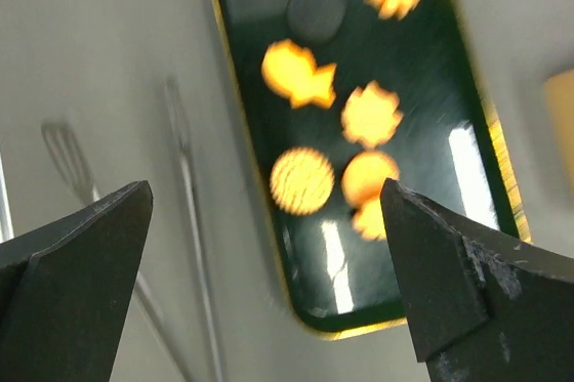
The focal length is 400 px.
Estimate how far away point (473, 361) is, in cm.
8.3
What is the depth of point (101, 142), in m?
0.337
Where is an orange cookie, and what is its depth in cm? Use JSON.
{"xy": [302, 174], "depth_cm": 30.9}
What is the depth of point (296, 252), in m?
0.318
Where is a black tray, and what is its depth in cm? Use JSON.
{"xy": [414, 54], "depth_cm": 32.0}
